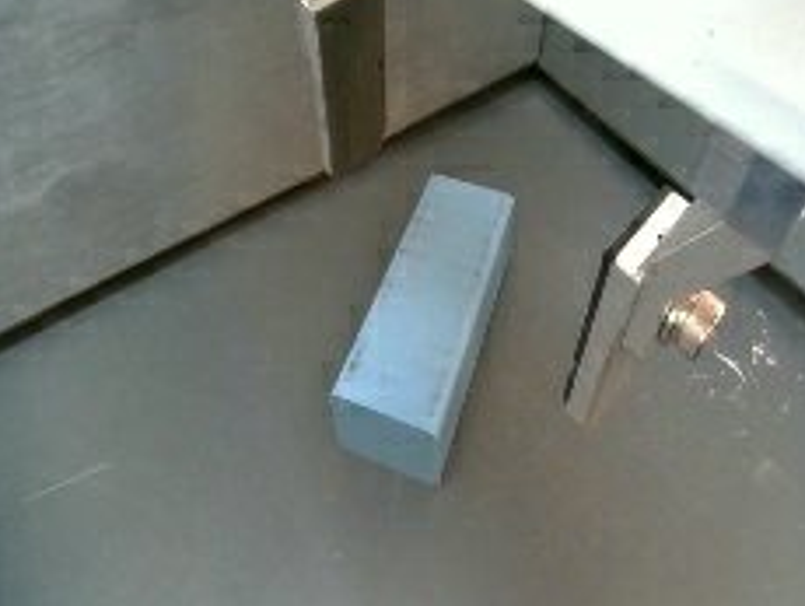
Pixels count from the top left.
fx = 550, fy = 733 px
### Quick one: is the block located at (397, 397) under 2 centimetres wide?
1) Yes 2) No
2) No

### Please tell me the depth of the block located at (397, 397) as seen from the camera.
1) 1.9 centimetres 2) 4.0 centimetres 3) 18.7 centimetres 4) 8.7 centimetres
3) 18.7 centimetres

